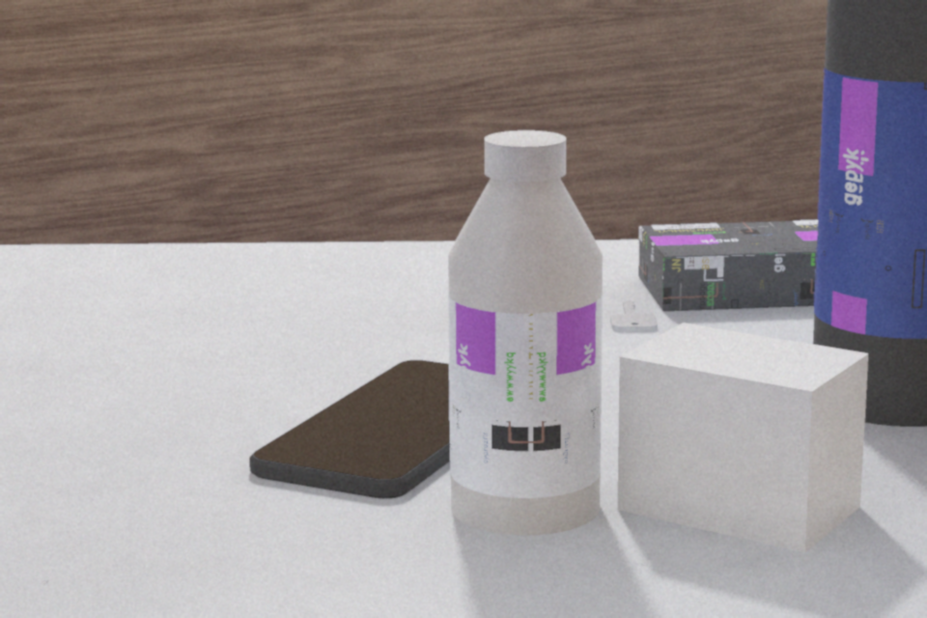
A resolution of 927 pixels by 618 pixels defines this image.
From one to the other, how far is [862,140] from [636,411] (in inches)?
6.67

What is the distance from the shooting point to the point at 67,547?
0.71m

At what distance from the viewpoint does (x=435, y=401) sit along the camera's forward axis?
843 millimetres

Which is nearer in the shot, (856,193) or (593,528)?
(593,528)

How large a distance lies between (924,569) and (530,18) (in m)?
2.77

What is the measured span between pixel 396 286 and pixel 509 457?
1.173 ft

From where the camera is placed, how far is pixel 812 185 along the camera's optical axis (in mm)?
3796

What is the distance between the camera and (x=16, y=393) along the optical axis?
88.4cm

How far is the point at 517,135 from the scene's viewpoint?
2.332 ft

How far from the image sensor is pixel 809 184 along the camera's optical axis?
3792 mm

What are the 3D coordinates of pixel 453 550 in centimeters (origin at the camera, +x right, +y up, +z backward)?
(-0.4, -8.9, -70.5)

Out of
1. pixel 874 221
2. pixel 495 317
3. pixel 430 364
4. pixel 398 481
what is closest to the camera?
pixel 495 317

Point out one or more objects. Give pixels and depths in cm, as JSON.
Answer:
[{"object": "bottle", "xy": [525, 348], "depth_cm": 69.7}, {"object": "box", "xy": [729, 265], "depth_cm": 100.0}]

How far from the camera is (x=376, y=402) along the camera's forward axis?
2.764 ft

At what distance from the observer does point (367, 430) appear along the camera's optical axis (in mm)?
807

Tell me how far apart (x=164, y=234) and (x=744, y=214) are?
1192 millimetres

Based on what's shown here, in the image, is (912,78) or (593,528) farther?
(912,78)

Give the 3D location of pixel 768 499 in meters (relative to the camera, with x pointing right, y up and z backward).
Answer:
(0.112, -0.070, -0.703)
